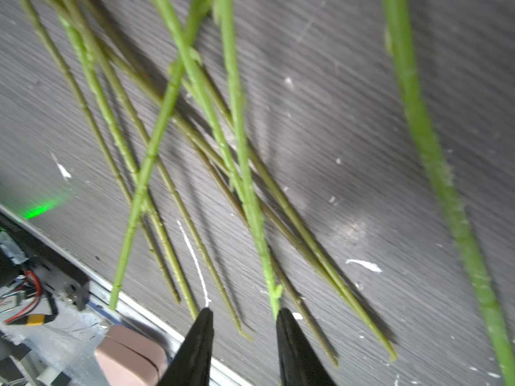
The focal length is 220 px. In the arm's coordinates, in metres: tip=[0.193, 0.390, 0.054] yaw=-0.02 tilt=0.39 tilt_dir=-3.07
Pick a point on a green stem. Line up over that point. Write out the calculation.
Green stem: at (437, 166)
Going straight down, the gripper lands at: (262, 273)
Error right in the image ≈ 0.060 m
Error up in the image ≈ 0.061 m
Image right, in the arm's axes = (cos(yaw), sin(yaw)) = (cos(-0.02), sin(-0.02)) = (1.000, -0.020)
Image up, in the arm's axes = (-sin(yaw), cos(yaw)) = (0.020, 1.000)
Move = error right · image right + error up · image up = 0.060 · (1.000, -0.020) + 0.061 · (0.020, 1.000) = (0.061, 0.060) m
Target = tip + move = (0.193, 0.390) + (0.061, 0.060) = (0.254, 0.450) m
Length of the move = √(0.061² + 0.060²) = 0.086 m
Lined up to begin with (within 0.02 m)? 0.086 ≥ 0.02, so no
